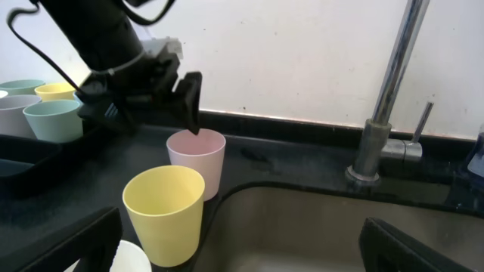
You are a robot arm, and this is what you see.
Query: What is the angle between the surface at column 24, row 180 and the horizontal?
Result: ~81°.
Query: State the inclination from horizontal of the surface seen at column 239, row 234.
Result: ~69°.
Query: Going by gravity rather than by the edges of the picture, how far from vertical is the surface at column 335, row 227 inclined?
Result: ~20°.
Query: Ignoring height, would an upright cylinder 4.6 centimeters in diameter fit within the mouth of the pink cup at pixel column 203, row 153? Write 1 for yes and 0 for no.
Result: 1
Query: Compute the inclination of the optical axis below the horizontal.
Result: ~28°.
